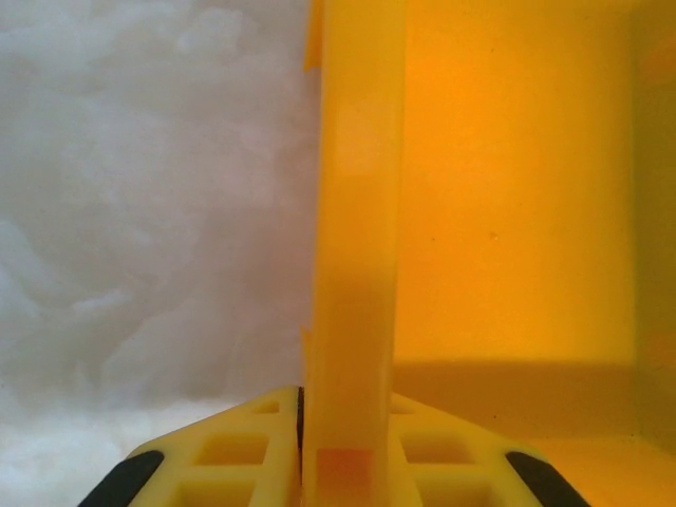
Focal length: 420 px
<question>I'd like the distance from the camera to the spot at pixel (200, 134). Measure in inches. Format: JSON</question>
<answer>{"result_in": 4.8}</answer>
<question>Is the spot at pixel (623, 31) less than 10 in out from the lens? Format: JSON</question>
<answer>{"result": true}</answer>
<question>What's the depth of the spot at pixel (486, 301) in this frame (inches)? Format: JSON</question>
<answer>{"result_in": 4.9}</answer>
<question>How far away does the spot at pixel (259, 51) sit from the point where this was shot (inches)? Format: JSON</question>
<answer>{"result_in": 5.0}</answer>
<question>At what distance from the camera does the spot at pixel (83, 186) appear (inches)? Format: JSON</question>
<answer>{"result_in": 4.6}</answer>
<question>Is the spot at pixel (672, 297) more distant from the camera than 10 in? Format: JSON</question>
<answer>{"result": false}</answer>
